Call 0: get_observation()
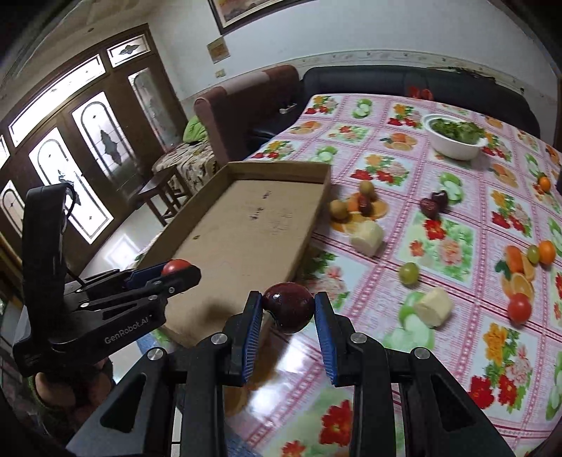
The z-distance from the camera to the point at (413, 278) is 7.4 in.
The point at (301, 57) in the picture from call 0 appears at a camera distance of 55.0 in.
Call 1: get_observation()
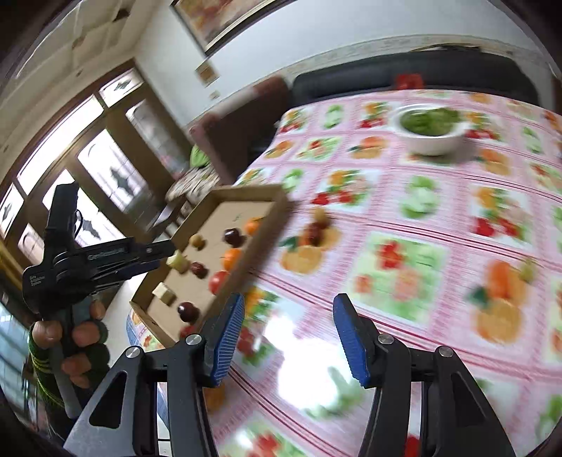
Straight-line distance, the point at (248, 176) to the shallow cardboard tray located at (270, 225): 9.5 in.
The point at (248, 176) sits 20.2 in from the camera.
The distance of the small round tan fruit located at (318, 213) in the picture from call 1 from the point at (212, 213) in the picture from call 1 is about 10.7 in.
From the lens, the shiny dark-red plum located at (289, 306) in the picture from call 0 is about 4.5 in away.
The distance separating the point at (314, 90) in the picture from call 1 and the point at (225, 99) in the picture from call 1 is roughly 53.0 in.
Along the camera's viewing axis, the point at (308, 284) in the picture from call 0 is 9.0 in out.
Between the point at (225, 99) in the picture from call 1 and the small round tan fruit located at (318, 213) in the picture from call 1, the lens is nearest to the small round tan fruit located at (318, 213) in the picture from call 1.
